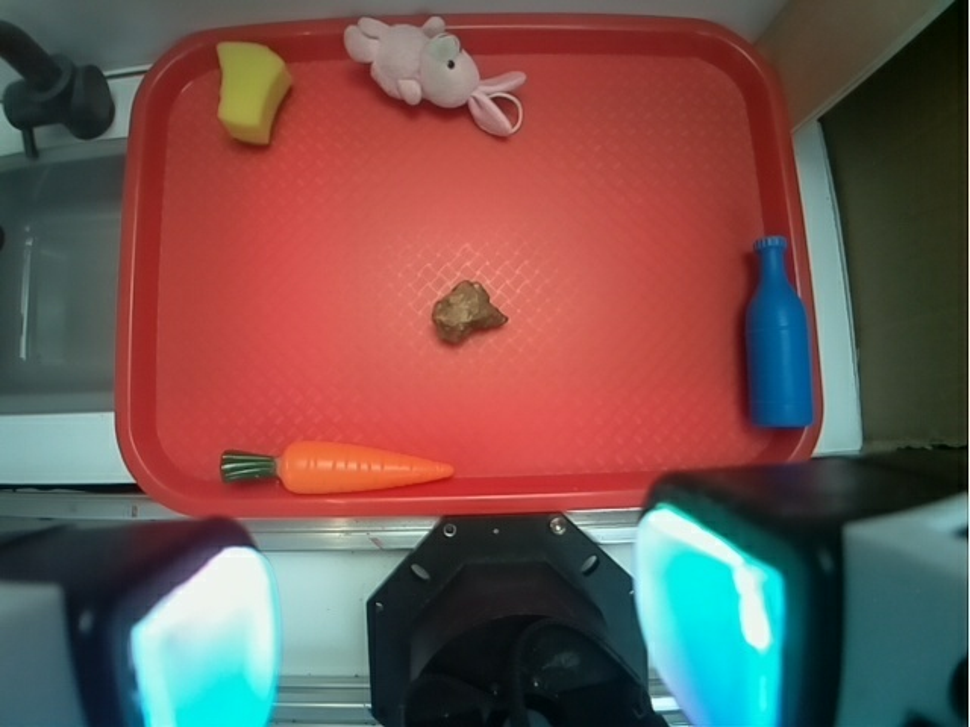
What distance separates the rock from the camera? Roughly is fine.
0.30m

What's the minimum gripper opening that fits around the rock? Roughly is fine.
0.04m

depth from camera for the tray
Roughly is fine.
0.32m

